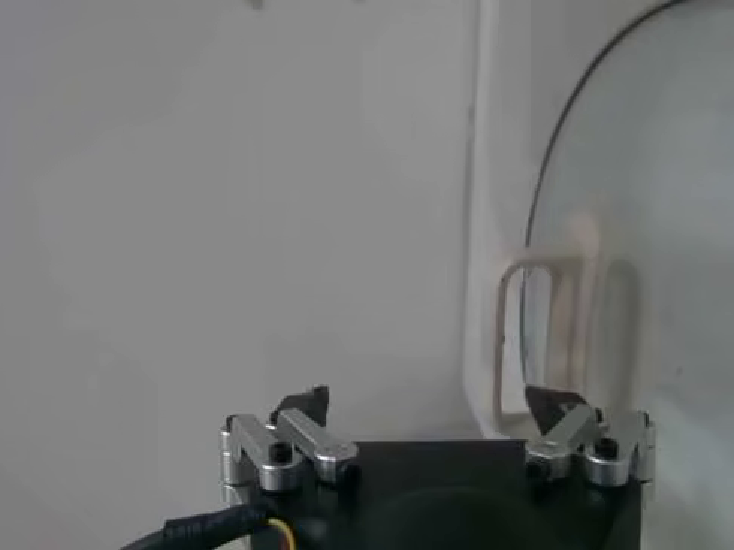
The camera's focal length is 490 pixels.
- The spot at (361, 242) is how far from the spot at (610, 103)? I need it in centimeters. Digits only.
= 37.7
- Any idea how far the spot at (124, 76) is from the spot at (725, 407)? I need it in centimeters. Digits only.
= 59.8
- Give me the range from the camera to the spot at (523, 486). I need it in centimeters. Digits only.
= 14.7
